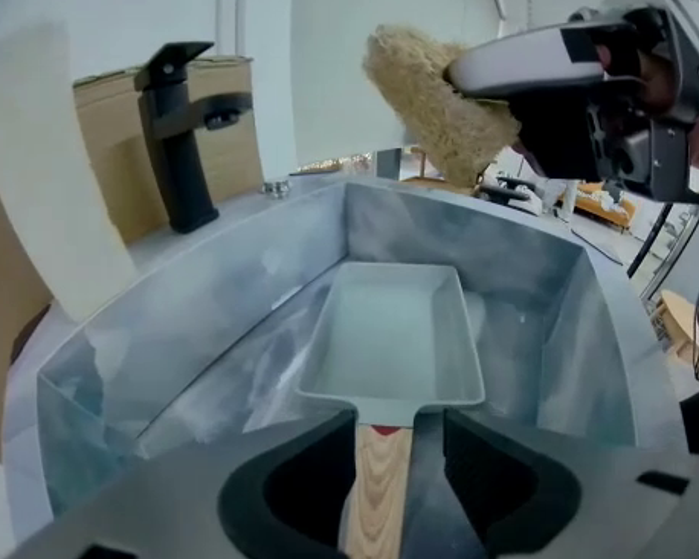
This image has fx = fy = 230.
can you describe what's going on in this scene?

a gripper at the bottom is holding a pale rectangular pan by its handle over a grey, marbled sink-like basin. another gripper at the upper right is holding a tan, rough-looking scrubber. there's a black faucet on the left with cardboard behind it, and a bright room with some furniture in the background.

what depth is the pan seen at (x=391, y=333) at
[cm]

26.6 centimetres

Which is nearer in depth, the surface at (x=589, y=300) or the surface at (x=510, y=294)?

The surface at (x=589, y=300)

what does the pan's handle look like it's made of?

wood, or something with a wood grain look

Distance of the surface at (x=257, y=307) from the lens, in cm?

29.3 centimetres

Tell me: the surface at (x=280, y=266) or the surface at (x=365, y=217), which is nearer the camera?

The surface at (x=280, y=266)

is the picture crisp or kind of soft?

kind of soft and blurry

